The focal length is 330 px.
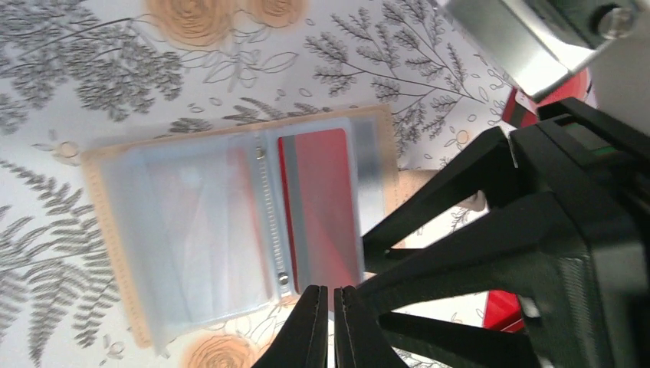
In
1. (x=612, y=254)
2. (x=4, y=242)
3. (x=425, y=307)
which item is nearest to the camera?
(x=612, y=254)

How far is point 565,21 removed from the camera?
66mm

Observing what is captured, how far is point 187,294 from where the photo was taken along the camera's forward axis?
0.178 meters

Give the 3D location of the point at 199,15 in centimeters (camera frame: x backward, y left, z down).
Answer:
(-16.2, 6.2, -8.2)

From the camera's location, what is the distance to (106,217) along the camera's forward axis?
0.534 ft

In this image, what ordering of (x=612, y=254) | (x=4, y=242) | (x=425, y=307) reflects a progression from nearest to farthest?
(x=612, y=254), (x=4, y=242), (x=425, y=307)

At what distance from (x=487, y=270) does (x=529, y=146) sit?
47 mm

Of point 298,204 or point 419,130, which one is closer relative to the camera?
point 298,204

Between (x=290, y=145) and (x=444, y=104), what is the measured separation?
0.101 m

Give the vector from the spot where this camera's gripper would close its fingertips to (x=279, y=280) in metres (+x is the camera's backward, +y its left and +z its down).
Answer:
(-0.096, 0.029, 0.022)

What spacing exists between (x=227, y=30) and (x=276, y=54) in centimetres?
2.7

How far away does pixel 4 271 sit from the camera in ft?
0.508

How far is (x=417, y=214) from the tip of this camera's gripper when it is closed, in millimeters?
56

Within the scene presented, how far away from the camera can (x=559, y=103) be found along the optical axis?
122 mm

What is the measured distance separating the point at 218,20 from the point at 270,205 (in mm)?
98

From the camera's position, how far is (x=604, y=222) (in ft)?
0.219

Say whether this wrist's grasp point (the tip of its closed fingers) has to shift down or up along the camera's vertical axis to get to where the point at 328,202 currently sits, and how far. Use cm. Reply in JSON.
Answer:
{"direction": "up", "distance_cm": 2.5}

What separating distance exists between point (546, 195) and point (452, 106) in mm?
141

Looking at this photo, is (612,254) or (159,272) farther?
(159,272)

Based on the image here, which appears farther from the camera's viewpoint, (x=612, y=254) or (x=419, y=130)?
(x=419, y=130)

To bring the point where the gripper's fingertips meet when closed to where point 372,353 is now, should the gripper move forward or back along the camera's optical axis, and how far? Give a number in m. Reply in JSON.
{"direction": "back", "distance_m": 0.038}

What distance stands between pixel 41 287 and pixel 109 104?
95mm

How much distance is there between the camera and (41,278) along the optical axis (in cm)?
15.9

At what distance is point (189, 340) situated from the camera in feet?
0.605

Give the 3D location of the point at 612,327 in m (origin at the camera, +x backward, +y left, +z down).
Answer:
(-0.072, -0.063, 0.032)

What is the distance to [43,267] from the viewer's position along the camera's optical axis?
0.159m

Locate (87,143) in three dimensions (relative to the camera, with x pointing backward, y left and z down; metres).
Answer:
(-0.156, 0.114, -0.019)
